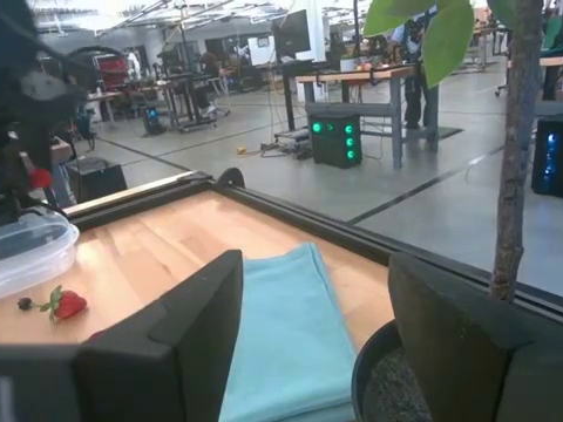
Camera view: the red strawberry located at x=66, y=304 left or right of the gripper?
Left.
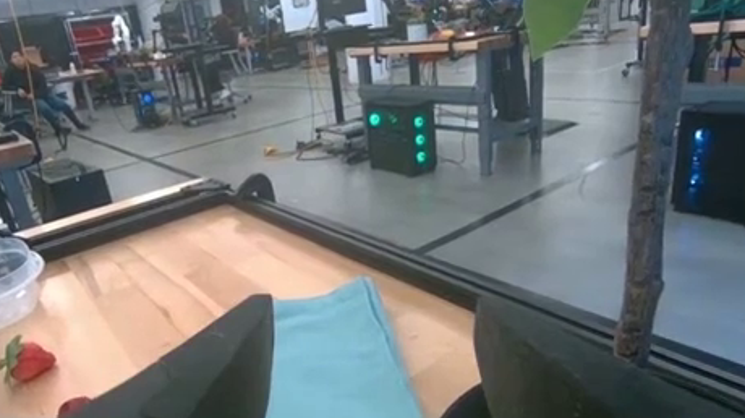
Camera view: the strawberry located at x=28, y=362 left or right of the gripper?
Left.
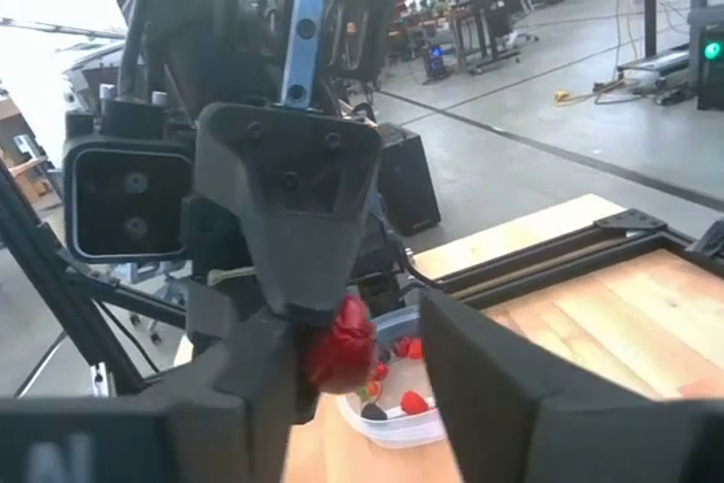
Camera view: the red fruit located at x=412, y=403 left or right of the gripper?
Right.
